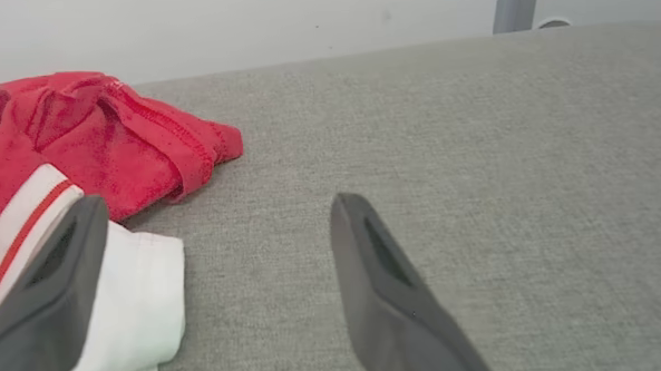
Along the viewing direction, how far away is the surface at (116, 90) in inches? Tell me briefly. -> 10.1 inches or so.
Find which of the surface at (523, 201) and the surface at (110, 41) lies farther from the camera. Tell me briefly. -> Looks like the surface at (110, 41).
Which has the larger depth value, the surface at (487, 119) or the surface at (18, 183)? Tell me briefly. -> Looks like the surface at (487, 119).
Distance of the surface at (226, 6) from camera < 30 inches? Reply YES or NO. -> YES.
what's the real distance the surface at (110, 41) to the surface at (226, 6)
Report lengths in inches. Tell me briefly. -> That's roughly 4.6 inches.
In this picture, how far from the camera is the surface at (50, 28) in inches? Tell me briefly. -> Close to 18.3 inches.
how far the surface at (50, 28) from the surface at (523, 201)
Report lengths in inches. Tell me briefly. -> Around 16.8 inches, point to point.
